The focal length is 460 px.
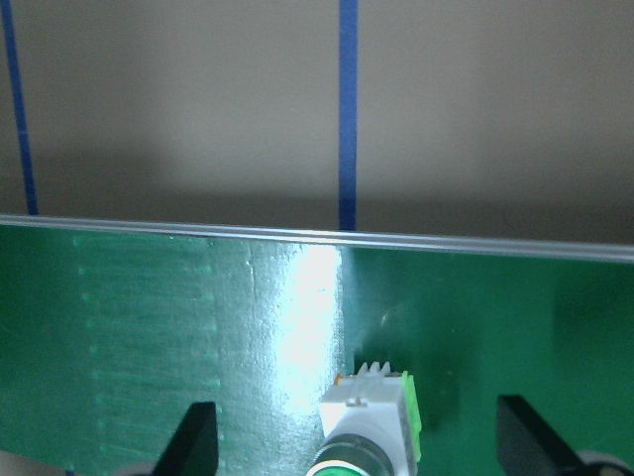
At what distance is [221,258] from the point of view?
222mm

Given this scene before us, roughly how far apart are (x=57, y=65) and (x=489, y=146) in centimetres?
28.7

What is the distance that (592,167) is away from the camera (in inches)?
8.61

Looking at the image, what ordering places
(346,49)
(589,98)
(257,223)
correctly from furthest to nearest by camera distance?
(257,223) → (346,49) → (589,98)

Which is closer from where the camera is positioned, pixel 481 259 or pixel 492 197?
pixel 481 259

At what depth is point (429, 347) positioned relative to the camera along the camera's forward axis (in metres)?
0.198

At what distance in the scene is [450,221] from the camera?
0.245 m

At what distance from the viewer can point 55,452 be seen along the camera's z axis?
0.285m

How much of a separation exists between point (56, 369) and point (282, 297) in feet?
0.517

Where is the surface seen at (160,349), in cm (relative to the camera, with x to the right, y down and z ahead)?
(-8.5, 6.0, 24.4)

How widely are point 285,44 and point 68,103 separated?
0.166 metres

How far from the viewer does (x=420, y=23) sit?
232mm

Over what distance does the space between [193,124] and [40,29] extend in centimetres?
13.7

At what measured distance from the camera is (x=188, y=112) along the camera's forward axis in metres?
0.286

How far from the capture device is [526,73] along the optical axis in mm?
221

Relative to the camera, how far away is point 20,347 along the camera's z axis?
0.912 ft

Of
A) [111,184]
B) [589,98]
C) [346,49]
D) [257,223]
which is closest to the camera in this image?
[589,98]

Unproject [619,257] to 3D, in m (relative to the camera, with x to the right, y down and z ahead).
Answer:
(0.109, 0.007, 0.166)

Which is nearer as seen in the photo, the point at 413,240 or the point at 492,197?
the point at 413,240

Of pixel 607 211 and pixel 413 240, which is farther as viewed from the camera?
pixel 607 211

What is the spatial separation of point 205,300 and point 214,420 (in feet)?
0.312

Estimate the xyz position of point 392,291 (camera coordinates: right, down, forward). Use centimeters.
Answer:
(3.1, 2.3, 19.8)

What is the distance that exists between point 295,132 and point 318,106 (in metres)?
0.020
